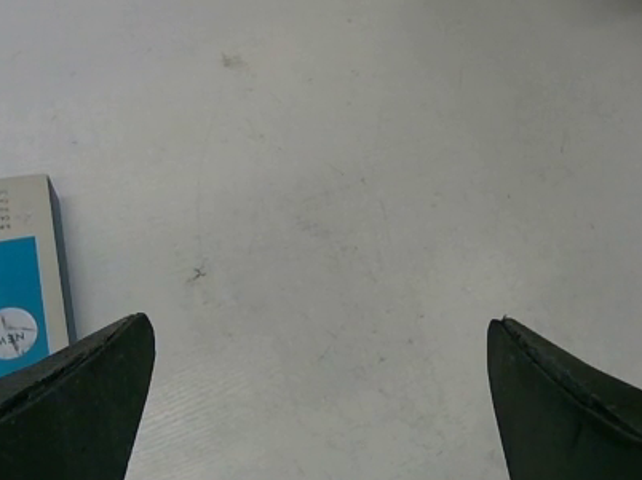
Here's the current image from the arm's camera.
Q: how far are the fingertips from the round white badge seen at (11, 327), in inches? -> 10.1
